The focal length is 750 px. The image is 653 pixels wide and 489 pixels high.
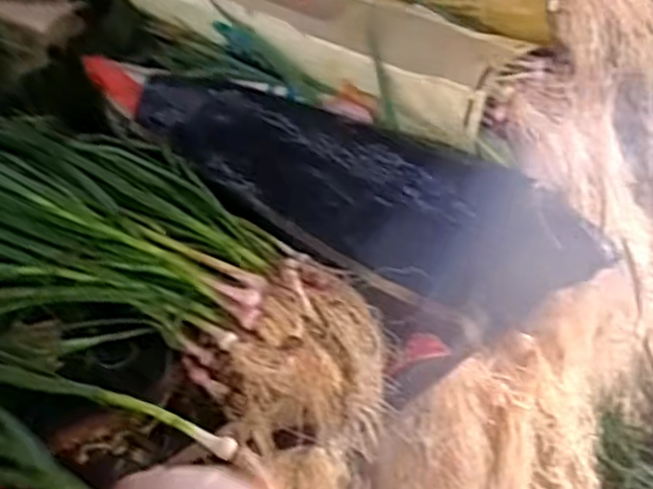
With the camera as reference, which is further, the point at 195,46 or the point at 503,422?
the point at 195,46

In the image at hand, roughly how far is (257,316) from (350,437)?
12.1cm

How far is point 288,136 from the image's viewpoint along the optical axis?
0.762m

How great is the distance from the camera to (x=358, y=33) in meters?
0.785

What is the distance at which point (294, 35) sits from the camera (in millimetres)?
814

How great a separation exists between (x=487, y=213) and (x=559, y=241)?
69mm

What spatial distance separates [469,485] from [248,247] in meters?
0.280

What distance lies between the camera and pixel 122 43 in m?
1.070

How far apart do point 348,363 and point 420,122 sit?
306 millimetres

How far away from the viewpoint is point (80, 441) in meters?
0.516

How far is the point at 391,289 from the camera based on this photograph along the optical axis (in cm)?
65.1

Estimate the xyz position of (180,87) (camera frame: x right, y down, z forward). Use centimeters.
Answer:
(-16.3, -17.6, 83.8)

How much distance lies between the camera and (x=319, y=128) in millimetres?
753

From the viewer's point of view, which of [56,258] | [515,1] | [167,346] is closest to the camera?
[167,346]

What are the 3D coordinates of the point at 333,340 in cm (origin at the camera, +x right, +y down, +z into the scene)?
(0.5, 7.4, 57.6)

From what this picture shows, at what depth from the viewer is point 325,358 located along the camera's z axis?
1.838ft

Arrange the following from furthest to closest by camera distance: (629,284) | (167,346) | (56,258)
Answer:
(629,284) > (56,258) > (167,346)

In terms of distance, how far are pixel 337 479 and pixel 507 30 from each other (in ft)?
1.643

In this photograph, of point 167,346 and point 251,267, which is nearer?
point 167,346

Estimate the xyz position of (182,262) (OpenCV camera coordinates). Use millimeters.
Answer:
(-122, 16, 637)

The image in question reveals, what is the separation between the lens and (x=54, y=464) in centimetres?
51.4

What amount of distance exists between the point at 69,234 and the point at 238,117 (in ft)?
0.748

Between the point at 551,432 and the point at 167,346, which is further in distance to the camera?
the point at 551,432
